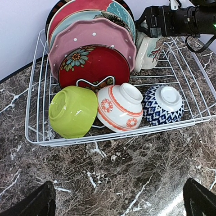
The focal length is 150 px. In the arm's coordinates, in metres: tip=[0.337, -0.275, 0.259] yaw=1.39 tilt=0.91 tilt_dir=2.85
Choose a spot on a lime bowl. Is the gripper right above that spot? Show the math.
Lime bowl: at (73, 110)
Spot straight below the gripper: (105, 185)
Error right in the image ≈ -0.061 m
Error up in the image ≈ 0.122 m
Image right, in the arm's axes = (cos(yaw), sin(yaw)) = (cos(1.39), sin(1.39)) = (0.180, 0.984)
Image up, in the arm's axes = (-sin(yaw), cos(yaw)) = (-0.984, 0.180)
Move = error right · image right + error up · image up = -0.061 · (0.180, 0.984) + 0.122 · (-0.984, 0.180) = (-0.131, -0.038) m
Goal = tip + move = (0.337, -0.275) + (-0.131, -0.038) = (0.206, -0.313) m
Distance to move = √((-0.131)² + (-0.038)²) = 0.136 m
Lined up (within 0.02 m)? 0.136 ≥ 0.02, so no
